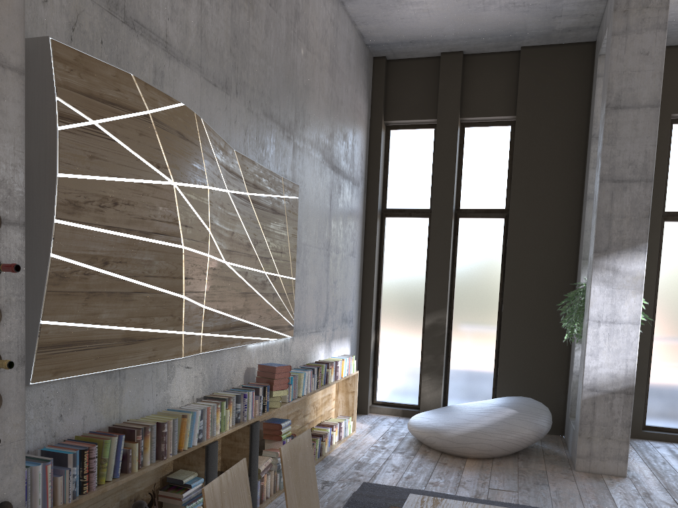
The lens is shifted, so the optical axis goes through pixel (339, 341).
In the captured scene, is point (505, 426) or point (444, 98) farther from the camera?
point (444, 98)

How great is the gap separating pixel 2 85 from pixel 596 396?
19.1ft

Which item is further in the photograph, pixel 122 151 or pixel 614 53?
pixel 614 53

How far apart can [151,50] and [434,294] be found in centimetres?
546

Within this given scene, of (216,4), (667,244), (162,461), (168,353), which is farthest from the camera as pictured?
(667,244)

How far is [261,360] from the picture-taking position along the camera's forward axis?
17.3 feet

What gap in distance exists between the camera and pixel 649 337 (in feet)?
25.3

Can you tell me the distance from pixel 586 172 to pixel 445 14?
8.49ft

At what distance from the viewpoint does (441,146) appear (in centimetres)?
803

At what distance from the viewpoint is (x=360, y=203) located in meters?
8.10

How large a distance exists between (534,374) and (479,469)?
90.5 inches

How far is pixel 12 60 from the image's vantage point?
7.05 feet

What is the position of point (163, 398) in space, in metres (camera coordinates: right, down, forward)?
(-1.15, 0.37, 3.80)

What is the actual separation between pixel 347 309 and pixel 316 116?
261 cm

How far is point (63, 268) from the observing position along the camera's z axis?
2.64 metres

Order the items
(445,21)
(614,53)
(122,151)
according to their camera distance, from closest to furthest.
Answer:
1. (122,151)
2. (614,53)
3. (445,21)

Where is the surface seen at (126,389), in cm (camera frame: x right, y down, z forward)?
(-126, 28, 343)

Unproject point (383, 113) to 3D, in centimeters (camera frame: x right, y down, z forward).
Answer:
(62, -324, 824)

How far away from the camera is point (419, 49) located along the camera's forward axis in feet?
25.9

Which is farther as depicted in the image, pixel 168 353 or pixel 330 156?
pixel 330 156

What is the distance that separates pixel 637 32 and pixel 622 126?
0.91 meters

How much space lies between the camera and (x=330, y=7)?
637 centimetres

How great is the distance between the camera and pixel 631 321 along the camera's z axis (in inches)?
235
